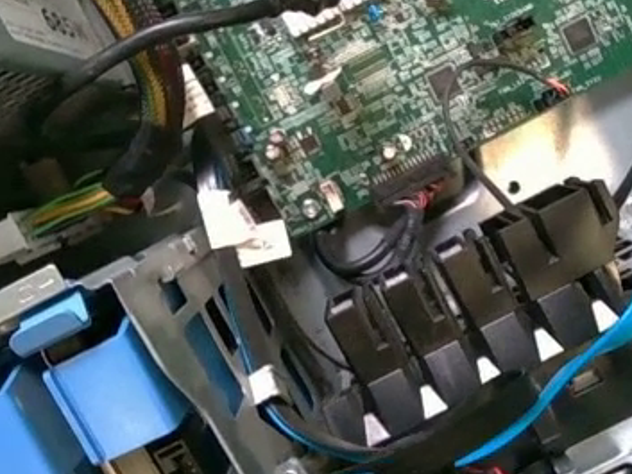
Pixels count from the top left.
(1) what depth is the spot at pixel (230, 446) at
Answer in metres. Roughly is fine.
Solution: 0.18
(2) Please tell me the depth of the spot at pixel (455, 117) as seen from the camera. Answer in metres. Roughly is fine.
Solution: 0.29
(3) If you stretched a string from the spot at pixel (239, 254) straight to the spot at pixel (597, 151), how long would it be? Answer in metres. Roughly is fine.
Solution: 0.17
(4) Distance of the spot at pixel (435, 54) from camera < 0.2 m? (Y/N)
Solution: N.
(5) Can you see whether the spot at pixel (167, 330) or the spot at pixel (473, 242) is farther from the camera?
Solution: spot at pixel (473, 242)
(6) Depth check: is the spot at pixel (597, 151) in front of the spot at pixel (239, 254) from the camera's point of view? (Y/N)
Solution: N.
